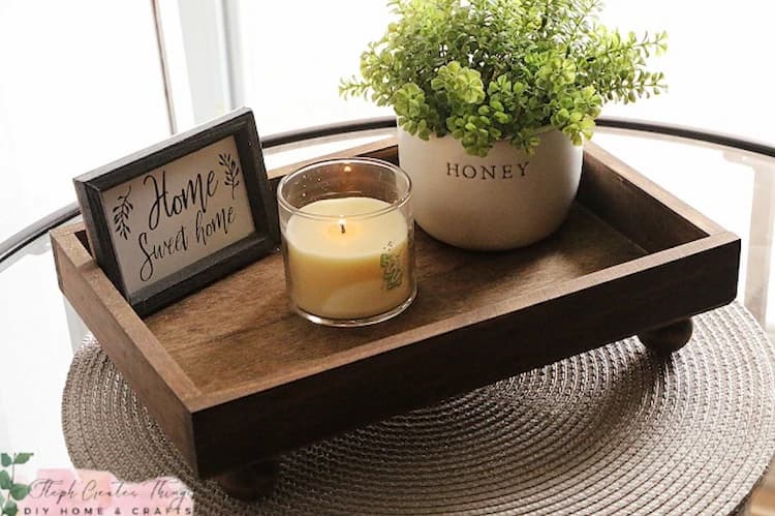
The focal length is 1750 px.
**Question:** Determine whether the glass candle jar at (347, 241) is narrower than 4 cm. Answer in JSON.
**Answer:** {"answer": false}

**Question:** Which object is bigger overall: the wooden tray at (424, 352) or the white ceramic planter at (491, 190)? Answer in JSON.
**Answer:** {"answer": "wooden tray"}

